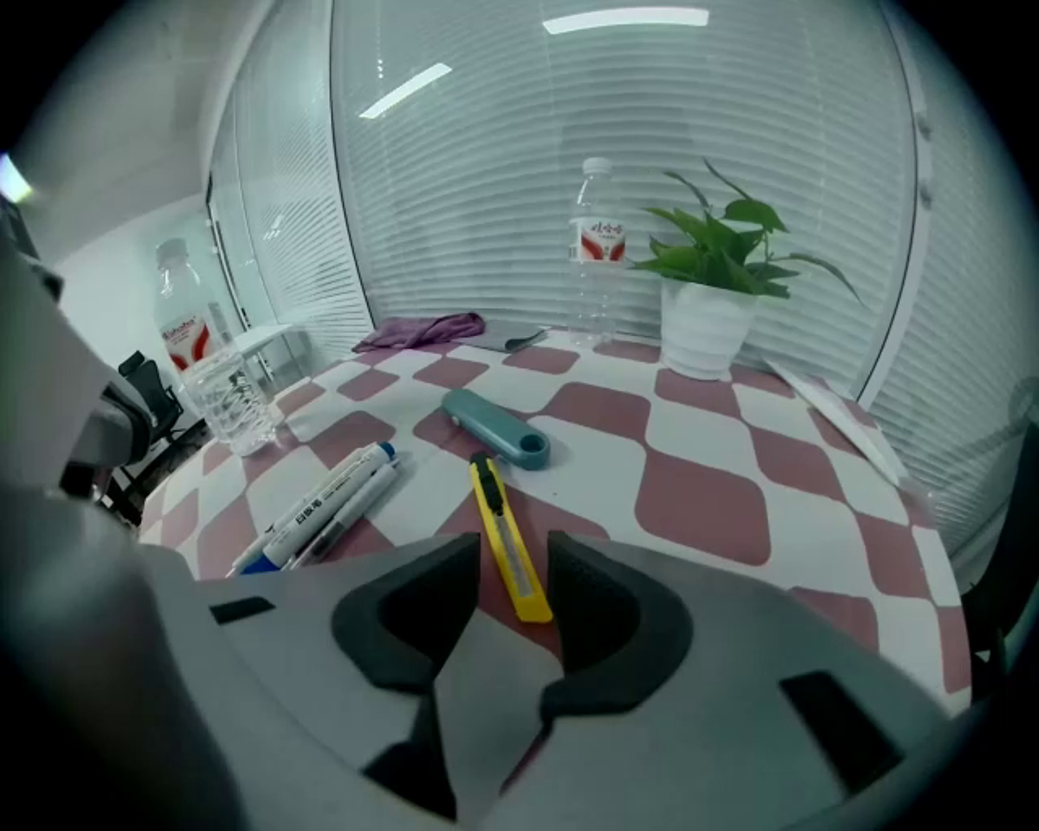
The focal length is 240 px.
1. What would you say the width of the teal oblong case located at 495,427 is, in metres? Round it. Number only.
0.03
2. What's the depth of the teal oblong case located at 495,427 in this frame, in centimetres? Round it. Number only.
17
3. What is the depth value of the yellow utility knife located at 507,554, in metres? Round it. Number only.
0.11
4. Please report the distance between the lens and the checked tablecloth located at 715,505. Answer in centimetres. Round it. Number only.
12
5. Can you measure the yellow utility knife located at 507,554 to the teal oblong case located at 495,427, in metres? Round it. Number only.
0.08
